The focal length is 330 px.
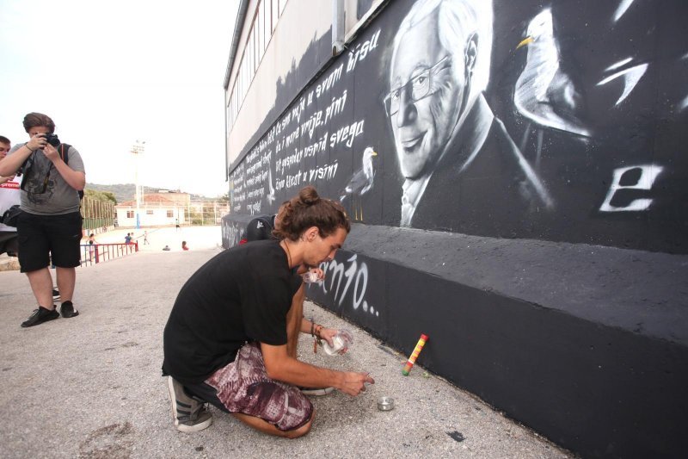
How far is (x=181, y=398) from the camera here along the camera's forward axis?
1713 mm

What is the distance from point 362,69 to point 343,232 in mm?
2560

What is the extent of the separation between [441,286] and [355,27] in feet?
9.77

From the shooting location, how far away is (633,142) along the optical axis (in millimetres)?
1381

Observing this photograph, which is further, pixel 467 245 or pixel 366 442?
pixel 467 245

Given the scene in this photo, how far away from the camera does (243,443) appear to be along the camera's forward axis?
5.37ft

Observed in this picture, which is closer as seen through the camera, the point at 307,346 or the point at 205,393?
the point at 205,393

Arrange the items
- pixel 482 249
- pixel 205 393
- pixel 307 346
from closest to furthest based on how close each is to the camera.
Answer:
1. pixel 205 393
2. pixel 482 249
3. pixel 307 346

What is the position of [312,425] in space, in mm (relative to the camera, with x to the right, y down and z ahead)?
(-171, 1067, 1792)

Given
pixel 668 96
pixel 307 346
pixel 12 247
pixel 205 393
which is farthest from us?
pixel 12 247

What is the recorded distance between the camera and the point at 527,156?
1801 millimetres

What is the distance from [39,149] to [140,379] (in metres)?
2.63

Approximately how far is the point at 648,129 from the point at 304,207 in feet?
4.86

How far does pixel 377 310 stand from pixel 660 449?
1909 millimetres

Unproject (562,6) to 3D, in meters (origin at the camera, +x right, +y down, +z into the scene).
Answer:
(1.08, -1.10, 1.62)

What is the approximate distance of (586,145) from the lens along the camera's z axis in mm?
1531

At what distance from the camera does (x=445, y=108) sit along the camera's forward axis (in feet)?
7.93

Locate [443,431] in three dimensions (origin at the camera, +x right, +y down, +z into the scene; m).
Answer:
(0.51, 1.05, 1.70)

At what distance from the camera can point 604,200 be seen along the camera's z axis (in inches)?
58.0

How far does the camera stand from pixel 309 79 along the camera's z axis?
16.3 ft

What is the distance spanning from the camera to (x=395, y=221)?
303cm

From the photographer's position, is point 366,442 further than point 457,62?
No

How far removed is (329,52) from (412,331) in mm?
3685
